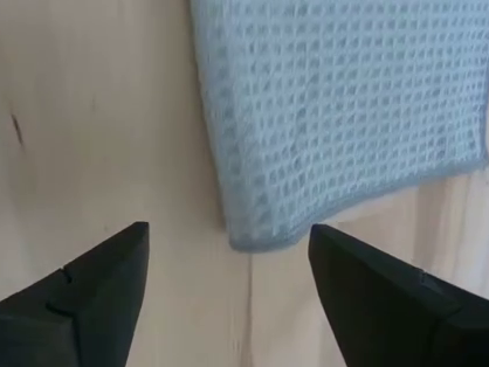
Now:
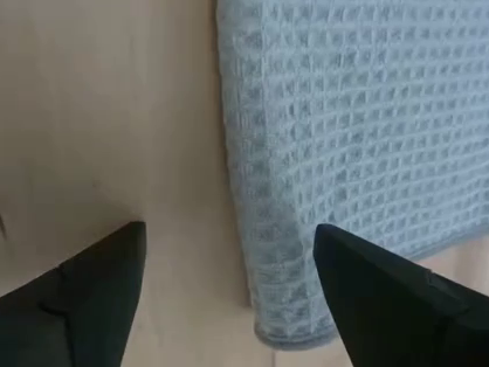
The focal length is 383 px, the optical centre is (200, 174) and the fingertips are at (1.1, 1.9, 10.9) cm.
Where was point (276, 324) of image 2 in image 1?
[244, 230]
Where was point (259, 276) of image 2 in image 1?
[232, 208]
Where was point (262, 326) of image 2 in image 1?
[233, 236]
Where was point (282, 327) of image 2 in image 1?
[249, 232]
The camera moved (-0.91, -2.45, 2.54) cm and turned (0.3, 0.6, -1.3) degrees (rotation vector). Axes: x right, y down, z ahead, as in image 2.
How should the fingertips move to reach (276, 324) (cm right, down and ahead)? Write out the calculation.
Match in image 1: (244, 230)
Lens distortion: small
Corrected for the turn = (244, 230) rotated by (-0.3, -0.6, 1.3) degrees = (239, 233)
Disparity in y = 233 − 324 = -91 px
Pixels from centre = 233 − 174 = 59 px
Depth = (focal length × move down − pixels from centre × move ahead) ÷ disparity = (383 × (-2.45) − 59 × 2.54) ÷ (-91) = (-938.35 − 149.86) ÷ (-91) = -1088.21 ÷ (-91) = 12.0 cm
Right of the camera = (x − centre x) × depth ÷ focal length = (276 − 200) × 12.0 ÷ 383 = 2.4 cm
Down from the camera = (y − centre y) × depth ÷ focal length = (324 − 174) × 12.0 ÷ 383 = 4.7 cm
From the fingertips = (right, down, depth) − fingertips = (2.4, 4.7, 12.0) − (1.1, 1.9, 10.9) = (1.3, 2.8, 1.1) cm
Between the fingers? no
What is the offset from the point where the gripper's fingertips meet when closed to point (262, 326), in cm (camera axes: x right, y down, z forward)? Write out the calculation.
Match in image 1: (233, 236)
Lens distortion: small
Corrected for the turn = (233, 236) rotated by (-0.3, -0.6, 1.3) degrees = (228, 239)
Disparity in y = 239 − 326 = -87 px
Pixels from centre = 239 − 174 = 65 px
Depth = (focal length × move down − pixels from centre × move ahead) ÷ disparity = (383 × (-2.45) − 65 × 2.54) ÷ (-87) = (-938.35 − 165.1) ÷ (-87) = -1103.45 ÷ (-87) = 12.7 cm
Right of the camera = (x − centre x) × depth ÷ focal length = (262 − 200) × 12.7 ÷ 383 = 2.1 cm
Down from the camera = (y − centre y) × depth ÷ focal length = (326 − 174) × 12.7 ÷ 383 = 5.0 cm
From the fingertips = (right, down, depth) − fingertips = (2.1, 5.0, 12.7) − (1.1, 1.9, 10.9) = (1.0, 3.1, 1.8) cm
Between the fingers? no
